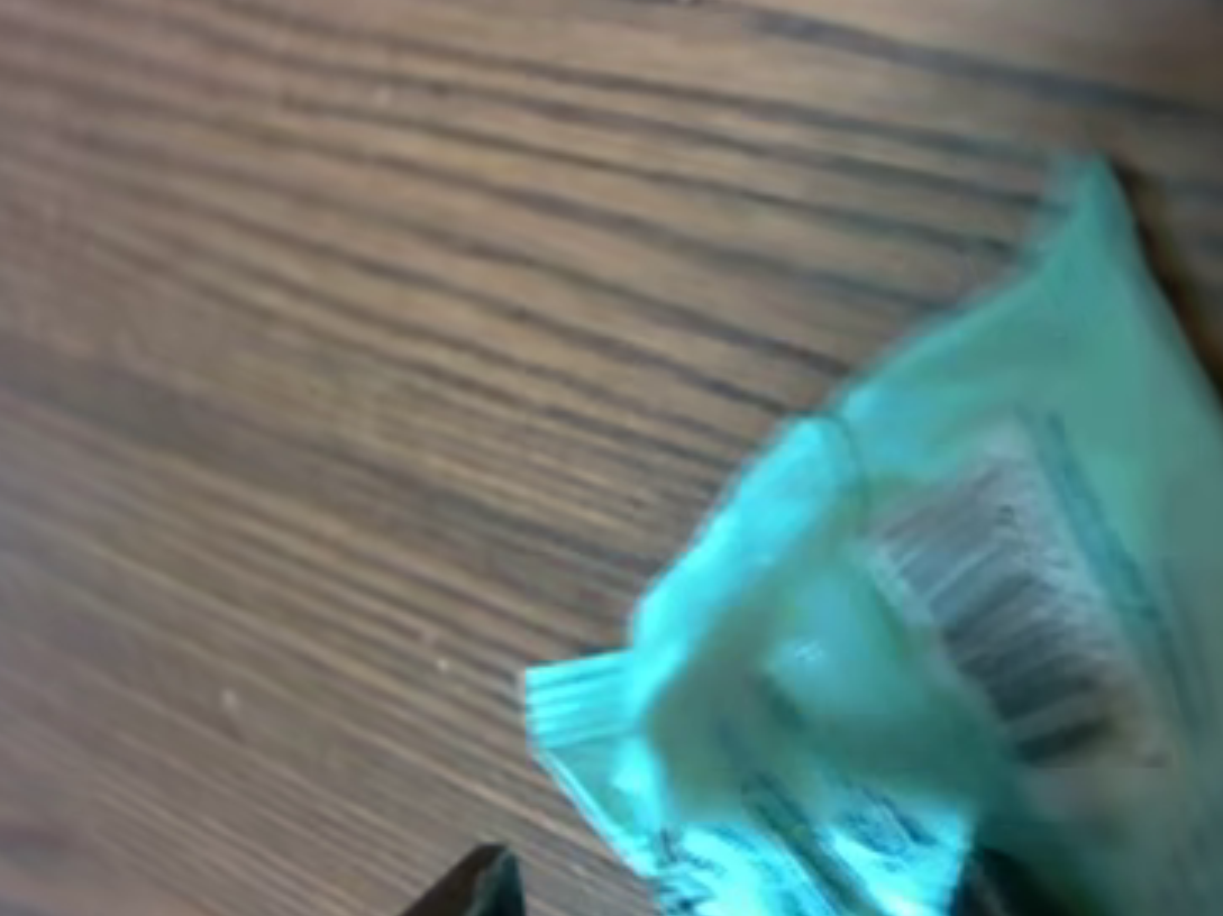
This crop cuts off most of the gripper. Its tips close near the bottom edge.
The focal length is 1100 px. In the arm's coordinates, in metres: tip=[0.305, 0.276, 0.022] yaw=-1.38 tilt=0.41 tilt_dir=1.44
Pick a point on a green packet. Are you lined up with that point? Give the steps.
Green packet: at (998, 634)
Where the gripper would land: (755, 867)
Gap right in the image ≈ 0.018 m
Gap up in the image ≈ 0.023 m
Image right, in the arm's axes = (cos(yaw), sin(yaw)) = (cos(-1.38), sin(-1.38)) = (0.190, -0.982)
Image up, in the arm's axes = (-sin(yaw), cos(yaw)) = (0.982, 0.190)
Move = gap right × image right + gap up × image up = 0.018 × (0.190, -0.982) + 0.023 × (0.982, 0.190) = (0.026, -0.013) m
New position = tip + move = (0.305, 0.276) + (0.026, -0.013) = (0.331, 0.263) m
Length of the move = √(0.026² + (-0.013)²) = 0.029 m
Lined up (within 0.02 m)? 0.029 ≥ 0.02, so no
